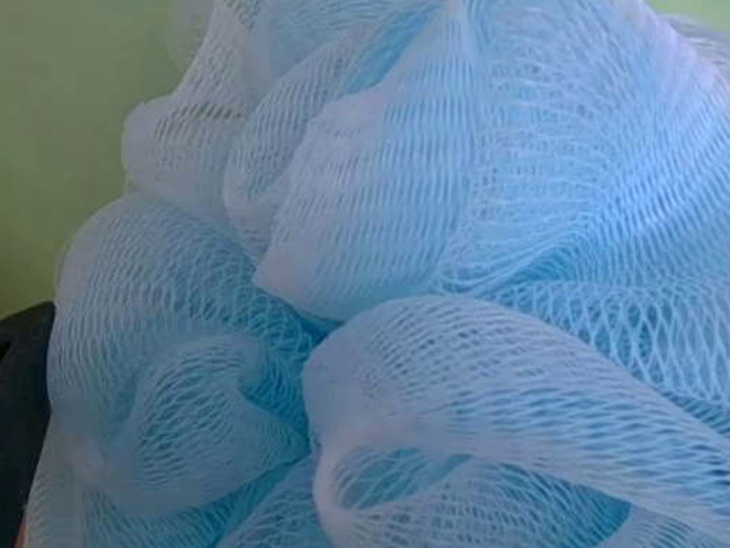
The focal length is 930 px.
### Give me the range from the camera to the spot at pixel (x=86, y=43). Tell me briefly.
The spot at pixel (x=86, y=43) sits about 0.189 meters away.

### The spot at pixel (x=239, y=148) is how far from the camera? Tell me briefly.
Looks like 0.100 meters.

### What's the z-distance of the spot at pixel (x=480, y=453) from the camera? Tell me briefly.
Roughly 0.074 meters from the viewpoint.

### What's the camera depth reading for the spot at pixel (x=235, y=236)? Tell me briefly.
0.102 meters or so.

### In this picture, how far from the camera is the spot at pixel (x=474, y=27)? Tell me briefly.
That's 0.086 meters.

